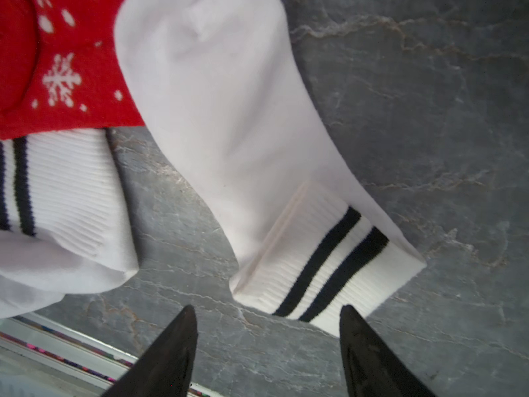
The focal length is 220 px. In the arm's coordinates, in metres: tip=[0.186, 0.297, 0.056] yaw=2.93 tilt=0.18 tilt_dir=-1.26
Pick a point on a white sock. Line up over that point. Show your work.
White sock: pixel (36, 186)
Where the gripper would land: (272, 274)
Error right in the picture: about -0.135 m
Error up in the picture: about 0.042 m
Picture right, in the arm's axes = (cos(yaw), sin(yaw)) = (cos(2.93), sin(2.93)) = (-0.978, 0.210)
Picture up, in the arm's axes = (-sin(yaw), cos(yaw)) = (-0.210, -0.978)
Move = error right * picture right + error up * picture up = -0.135 * (-0.978, 0.210) + 0.042 * (-0.210, -0.978) = (0.123, -0.069) m
New position = tip + move = (0.186, 0.297) + (0.123, -0.069) = (0.309, 0.228) m
Length of the move = sqrt(0.123^2 + (-0.069)^2) = 0.141 m
Lined up before the move (within 0.02 m)? 0.141 >= 0.02, so no
